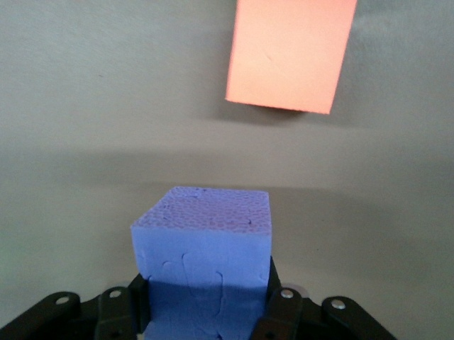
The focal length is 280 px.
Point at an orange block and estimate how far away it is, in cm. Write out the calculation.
Location: (291, 42)
Opposite edges: (233, 43), (342, 57)
Size in pixels = sqrt((342 - 233)^2 + (57 - 43)^2) = 110 px
True size ≈ 5.9 cm
Depth = focal length * true size / size in pixels = 280 * 5.9 / 110 = 15.0 cm
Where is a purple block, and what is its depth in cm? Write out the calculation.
Location: (202, 241)
Opposite edges: (137, 263), (269, 263)
Size in pixels = 269 - 137 = 132 px
True size ≈ 5.6 cm
Depth = focal length * true size / size in pixels = 280 * 5.6 / 132 = 11.9 cm
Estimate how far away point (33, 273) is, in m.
0.28
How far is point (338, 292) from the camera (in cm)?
24.6
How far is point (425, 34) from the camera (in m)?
0.19
